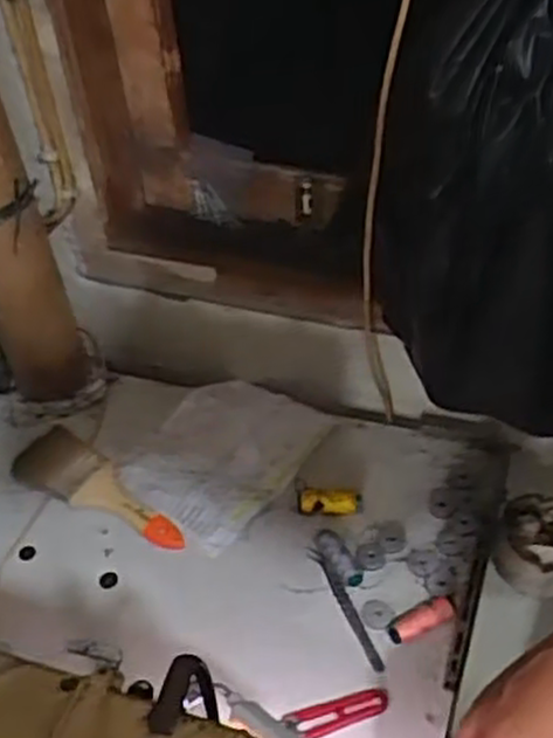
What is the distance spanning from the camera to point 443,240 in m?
0.642

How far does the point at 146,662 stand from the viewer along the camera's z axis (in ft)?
2.414

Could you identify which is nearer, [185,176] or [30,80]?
[30,80]

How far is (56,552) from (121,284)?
0.288 meters

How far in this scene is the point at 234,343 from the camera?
3.092 ft

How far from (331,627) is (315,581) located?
4.8 cm

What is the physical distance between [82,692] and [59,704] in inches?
0.42

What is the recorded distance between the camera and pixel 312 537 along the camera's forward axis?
31.70 inches

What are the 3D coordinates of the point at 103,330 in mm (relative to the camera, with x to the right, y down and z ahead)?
(-191, -42, 986)

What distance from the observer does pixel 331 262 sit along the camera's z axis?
0.843 metres

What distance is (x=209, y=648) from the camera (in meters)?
0.742

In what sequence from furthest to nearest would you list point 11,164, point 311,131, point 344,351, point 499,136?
point 311,131 > point 344,351 > point 11,164 > point 499,136

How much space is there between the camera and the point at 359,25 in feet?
3.724

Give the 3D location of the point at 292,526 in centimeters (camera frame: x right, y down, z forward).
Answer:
(1.5, 14.7, 82.8)

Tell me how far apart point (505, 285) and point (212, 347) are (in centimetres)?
39.4

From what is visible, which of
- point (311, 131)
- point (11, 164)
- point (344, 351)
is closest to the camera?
point (11, 164)

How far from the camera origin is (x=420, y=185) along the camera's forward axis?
24.49 inches

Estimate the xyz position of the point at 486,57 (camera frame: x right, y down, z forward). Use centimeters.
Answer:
(13.3, -19.7, 58.4)

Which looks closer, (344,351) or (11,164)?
(11,164)

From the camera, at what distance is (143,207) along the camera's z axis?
3.214 feet

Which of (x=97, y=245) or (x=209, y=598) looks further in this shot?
(x=97, y=245)

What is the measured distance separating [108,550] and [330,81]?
0.701 m

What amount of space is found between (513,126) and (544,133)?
0.79 inches
